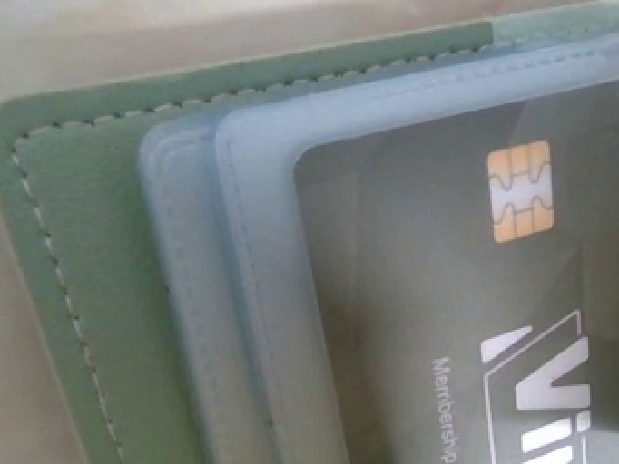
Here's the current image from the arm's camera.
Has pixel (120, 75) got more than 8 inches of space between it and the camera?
no
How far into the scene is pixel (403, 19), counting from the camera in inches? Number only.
3.5
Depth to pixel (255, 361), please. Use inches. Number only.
3.1
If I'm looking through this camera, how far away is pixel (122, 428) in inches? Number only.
3.2
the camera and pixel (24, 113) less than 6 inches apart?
yes
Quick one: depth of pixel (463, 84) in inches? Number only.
3.1
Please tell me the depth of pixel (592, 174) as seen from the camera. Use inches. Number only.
3.4
